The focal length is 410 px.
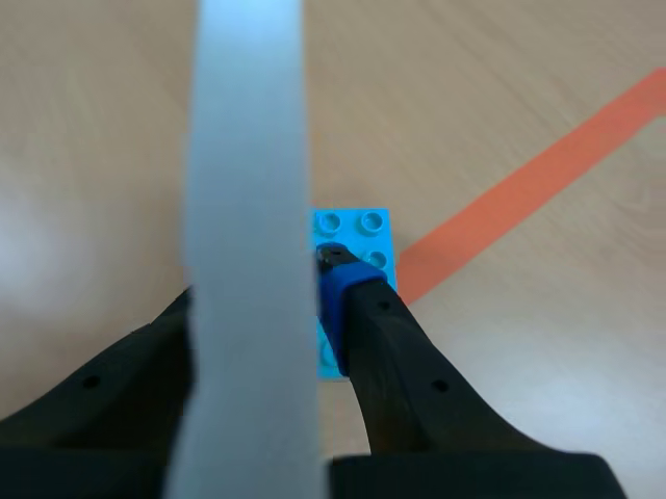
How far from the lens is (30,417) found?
0.197 feet

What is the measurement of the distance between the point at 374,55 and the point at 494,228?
0.379ft

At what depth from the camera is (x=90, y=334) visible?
0.160 m

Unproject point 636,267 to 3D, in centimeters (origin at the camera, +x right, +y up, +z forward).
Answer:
(13.1, -0.9, 17.7)

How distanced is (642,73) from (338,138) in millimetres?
175

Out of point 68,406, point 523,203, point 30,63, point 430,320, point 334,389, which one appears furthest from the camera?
point 30,63

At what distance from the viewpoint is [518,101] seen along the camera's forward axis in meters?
0.211

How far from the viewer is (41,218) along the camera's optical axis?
17.9 centimetres

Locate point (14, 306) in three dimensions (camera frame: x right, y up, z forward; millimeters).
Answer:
(-133, -24, 163)

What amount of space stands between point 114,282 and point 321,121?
0.120m

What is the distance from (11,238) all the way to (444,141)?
0.202m

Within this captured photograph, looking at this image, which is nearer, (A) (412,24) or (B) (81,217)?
(B) (81,217)

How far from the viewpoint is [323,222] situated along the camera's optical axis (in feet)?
0.501

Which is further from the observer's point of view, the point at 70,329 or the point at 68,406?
the point at 70,329

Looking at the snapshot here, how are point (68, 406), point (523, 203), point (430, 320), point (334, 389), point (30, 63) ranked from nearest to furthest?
point (68, 406)
point (334, 389)
point (430, 320)
point (523, 203)
point (30, 63)

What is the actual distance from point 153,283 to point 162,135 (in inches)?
2.99

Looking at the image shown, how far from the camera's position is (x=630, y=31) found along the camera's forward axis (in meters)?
0.234

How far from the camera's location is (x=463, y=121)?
0.205m

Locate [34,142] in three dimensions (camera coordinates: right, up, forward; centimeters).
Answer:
(-14.8, 5.1, 19.5)

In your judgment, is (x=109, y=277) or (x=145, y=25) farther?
(x=145, y=25)

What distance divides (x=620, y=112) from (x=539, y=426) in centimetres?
16.7

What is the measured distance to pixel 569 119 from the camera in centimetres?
20.8

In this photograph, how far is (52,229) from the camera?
177 millimetres
